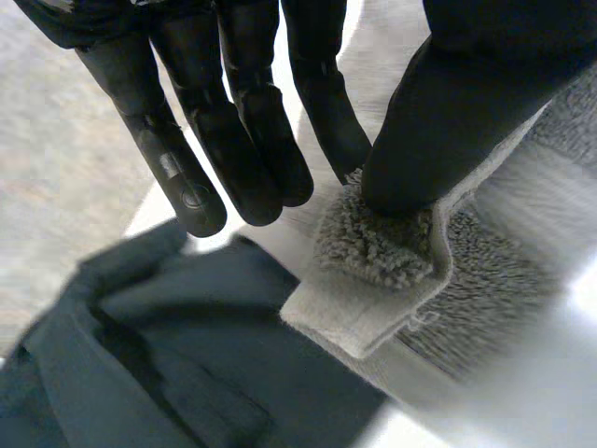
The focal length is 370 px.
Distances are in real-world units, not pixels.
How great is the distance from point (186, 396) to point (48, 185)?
1.758 feet

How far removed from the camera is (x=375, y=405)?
194mm

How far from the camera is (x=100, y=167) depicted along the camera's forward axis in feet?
2.04

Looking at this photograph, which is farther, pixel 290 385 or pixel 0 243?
pixel 0 243

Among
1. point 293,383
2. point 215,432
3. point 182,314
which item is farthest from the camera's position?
point 182,314

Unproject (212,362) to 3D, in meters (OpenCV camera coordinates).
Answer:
(-0.057, 0.089, 0.238)

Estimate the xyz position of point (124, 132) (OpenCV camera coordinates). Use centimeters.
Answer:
(-30.3, -16.5, 63.1)

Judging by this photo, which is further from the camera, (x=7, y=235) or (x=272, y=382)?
(x=7, y=235)

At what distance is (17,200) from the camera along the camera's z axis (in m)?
0.57

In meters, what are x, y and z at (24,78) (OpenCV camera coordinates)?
(-0.410, -0.221, 0.541)

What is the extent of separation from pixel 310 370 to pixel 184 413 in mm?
76

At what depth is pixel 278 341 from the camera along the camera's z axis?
0.25m

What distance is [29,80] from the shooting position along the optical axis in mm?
545

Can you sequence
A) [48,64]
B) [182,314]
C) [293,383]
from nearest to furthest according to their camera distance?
[293,383]
[182,314]
[48,64]

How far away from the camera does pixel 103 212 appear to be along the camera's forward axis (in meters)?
0.64

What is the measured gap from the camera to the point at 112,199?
25.30 inches

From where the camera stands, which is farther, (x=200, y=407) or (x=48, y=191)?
(x=48, y=191)

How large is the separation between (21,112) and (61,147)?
0.07m

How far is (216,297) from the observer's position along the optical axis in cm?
27.8

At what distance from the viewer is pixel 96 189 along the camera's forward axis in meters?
0.62

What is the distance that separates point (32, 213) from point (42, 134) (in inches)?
4.94

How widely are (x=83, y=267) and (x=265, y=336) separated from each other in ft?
0.48

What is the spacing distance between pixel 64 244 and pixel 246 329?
0.51 meters
